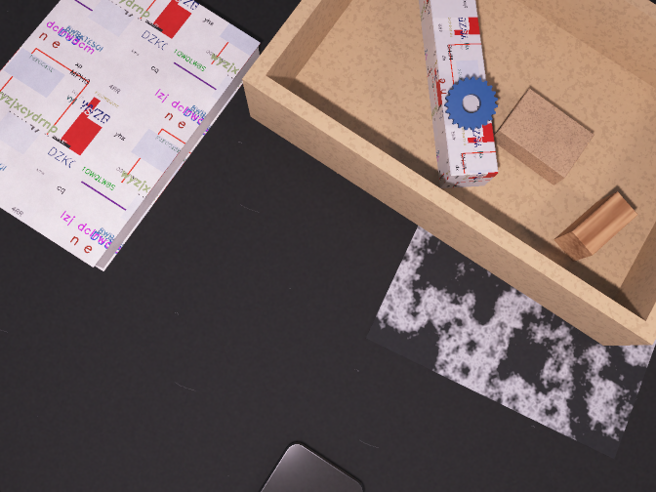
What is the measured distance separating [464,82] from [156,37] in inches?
10.61

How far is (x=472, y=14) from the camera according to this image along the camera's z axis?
1.690ft

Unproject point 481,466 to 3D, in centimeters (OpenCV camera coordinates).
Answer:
(13.1, 18.7, 49.1)

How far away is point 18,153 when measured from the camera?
0.496 metres

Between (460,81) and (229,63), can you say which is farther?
(229,63)

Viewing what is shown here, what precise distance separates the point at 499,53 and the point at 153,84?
0.321 m

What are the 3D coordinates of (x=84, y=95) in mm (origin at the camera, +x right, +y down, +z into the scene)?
(-206, -128, 507)

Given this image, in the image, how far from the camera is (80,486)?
0.477 metres

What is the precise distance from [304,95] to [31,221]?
254 mm

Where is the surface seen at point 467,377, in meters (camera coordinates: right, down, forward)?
(0.121, 0.114, 0.503)

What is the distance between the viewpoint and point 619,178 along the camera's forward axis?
1.765 feet

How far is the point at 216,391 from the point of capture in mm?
493

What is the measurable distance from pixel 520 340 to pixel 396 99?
247mm

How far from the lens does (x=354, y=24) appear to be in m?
0.553

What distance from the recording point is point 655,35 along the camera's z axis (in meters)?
0.502

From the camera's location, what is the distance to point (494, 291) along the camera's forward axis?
51.7 centimetres

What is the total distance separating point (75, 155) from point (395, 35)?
12.07 inches

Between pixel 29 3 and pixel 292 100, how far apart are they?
0.280 metres

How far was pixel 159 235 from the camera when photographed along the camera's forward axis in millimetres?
515
